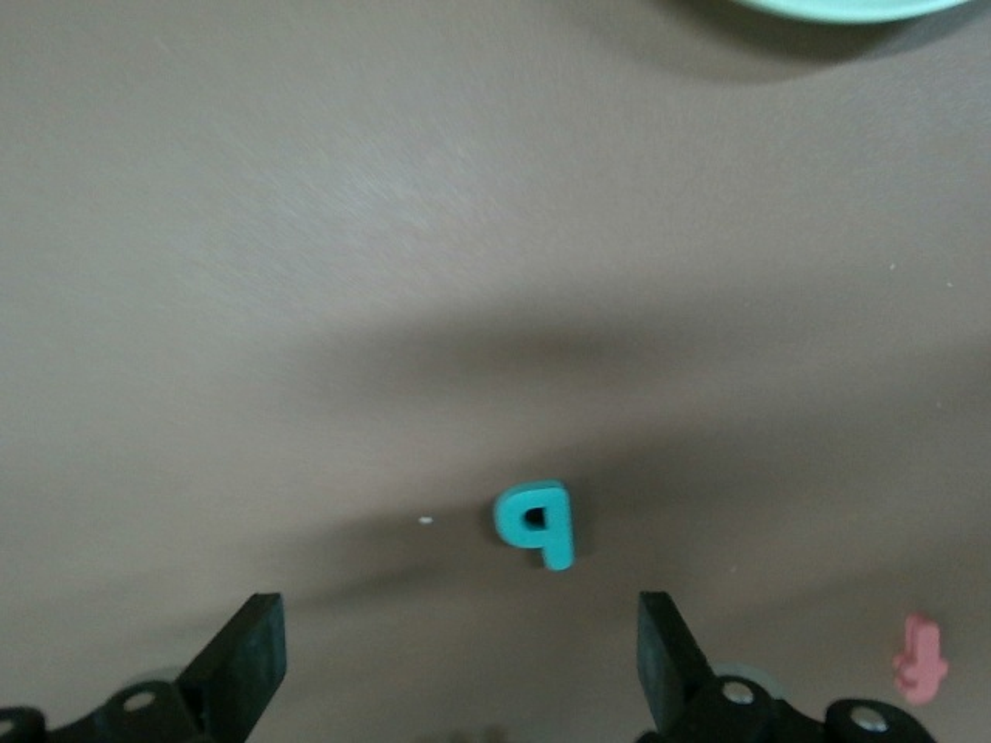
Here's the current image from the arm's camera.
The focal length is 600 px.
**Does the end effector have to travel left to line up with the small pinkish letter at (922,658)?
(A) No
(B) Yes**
(A)

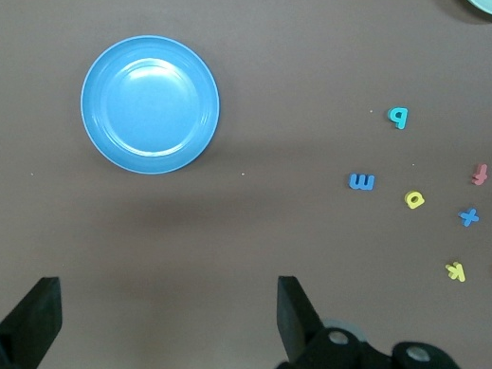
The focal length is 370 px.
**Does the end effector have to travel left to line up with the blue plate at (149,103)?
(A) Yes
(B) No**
(A)

